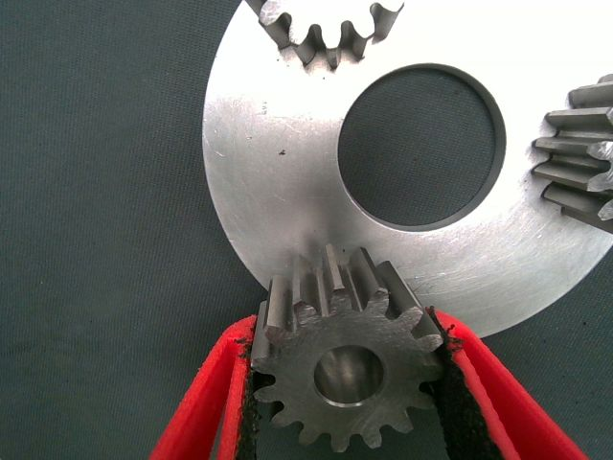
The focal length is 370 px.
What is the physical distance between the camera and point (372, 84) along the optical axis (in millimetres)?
112

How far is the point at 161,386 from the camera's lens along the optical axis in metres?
0.154

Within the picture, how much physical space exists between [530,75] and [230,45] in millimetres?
86

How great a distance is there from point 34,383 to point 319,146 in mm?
161

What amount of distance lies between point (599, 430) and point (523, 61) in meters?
0.141

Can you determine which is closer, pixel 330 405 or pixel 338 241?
pixel 330 405

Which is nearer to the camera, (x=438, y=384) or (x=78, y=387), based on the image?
(x=438, y=384)

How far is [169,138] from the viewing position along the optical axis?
0.401 ft

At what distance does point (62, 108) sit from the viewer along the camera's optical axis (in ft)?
0.404

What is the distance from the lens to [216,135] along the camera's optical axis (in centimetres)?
11.4

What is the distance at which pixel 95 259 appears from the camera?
139mm

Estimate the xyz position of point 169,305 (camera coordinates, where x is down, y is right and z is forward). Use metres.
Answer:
(0.026, -0.054, 0.142)

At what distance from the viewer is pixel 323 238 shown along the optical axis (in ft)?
0.399

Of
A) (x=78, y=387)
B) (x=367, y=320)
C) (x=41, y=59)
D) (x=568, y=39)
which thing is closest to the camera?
(x=367, y=320)

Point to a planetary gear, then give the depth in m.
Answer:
(345, 379), 0.083 m

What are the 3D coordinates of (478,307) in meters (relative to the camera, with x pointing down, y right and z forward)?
(0.024, 0.058, 0.125)

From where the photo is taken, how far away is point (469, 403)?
0.068 metres

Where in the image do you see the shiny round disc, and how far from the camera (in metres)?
(287, 192), 0.118 metres

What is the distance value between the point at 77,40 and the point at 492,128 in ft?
0.440
